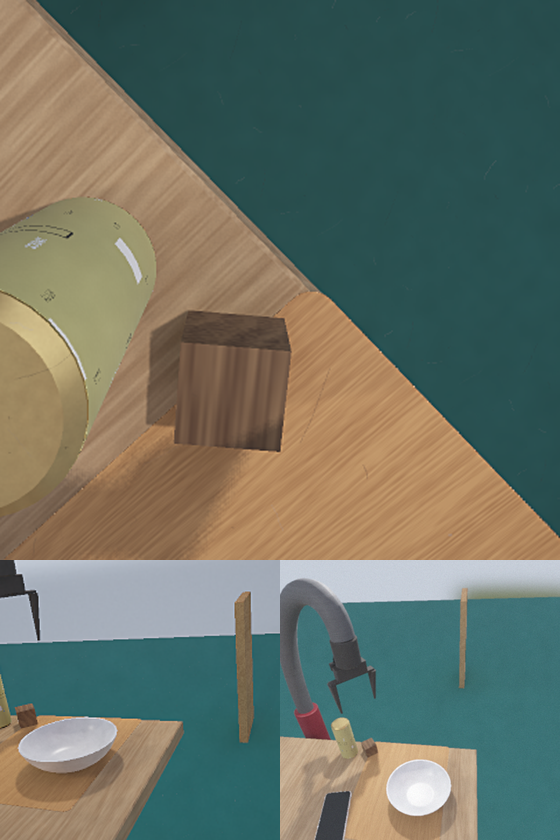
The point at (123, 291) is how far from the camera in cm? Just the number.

19.6

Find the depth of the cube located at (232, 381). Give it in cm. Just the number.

24.0

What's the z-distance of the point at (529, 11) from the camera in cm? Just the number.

108.0

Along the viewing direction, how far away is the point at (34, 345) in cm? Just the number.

13.4

